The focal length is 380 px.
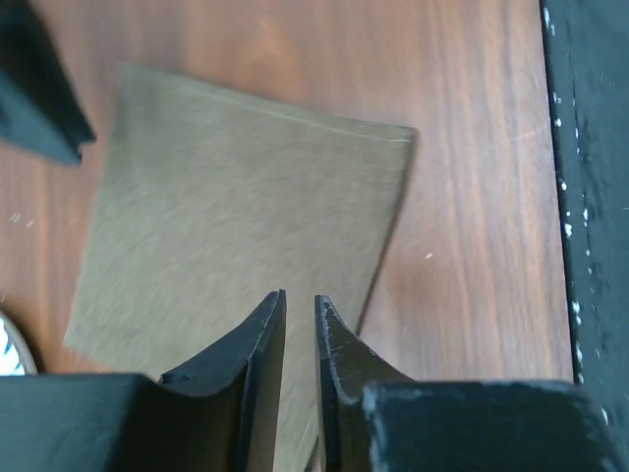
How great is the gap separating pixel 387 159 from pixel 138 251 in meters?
0.209

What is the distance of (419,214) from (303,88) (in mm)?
114

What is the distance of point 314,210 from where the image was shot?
0.252 m

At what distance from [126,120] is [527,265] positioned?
0.312 m

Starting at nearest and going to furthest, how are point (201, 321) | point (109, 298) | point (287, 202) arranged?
point (287, 202), point (201, 321), point (109, 298)

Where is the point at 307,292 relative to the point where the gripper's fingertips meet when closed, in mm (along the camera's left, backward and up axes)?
(1, -107, -11)

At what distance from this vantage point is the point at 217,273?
27.9 centimetres

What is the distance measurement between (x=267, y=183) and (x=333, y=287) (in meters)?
0.084

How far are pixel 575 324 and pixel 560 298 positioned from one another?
0.60 inches

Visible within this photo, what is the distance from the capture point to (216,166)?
276 millimetres

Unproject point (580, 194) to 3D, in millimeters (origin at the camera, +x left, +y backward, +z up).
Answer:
(-137, -200, 24)

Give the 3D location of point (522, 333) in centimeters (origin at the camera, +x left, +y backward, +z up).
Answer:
(-11.3, -21.3, -5.3)

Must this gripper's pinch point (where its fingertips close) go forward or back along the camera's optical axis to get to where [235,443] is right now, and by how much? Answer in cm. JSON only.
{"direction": "back", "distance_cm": 8.9}

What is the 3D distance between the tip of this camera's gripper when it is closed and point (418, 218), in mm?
113

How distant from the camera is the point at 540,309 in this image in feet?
0.687

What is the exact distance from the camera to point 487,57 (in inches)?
8.46

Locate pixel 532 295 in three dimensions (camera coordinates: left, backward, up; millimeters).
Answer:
(-117, -211, -31)

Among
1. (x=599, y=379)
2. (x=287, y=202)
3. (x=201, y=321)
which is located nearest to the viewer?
(x=599, y=379)

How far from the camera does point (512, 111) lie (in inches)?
8.32

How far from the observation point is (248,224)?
0.269 metres

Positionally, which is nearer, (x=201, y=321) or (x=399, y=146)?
(x=399, y=146)

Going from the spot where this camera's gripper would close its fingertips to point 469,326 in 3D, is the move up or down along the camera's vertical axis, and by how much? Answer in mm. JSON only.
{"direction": "down", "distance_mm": 27}

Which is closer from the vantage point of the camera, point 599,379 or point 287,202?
point 599,379

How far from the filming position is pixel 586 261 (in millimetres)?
199

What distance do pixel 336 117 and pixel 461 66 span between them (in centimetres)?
7.9

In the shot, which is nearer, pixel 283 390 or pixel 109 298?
pixel 283 390

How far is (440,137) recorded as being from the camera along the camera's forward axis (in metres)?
0.225
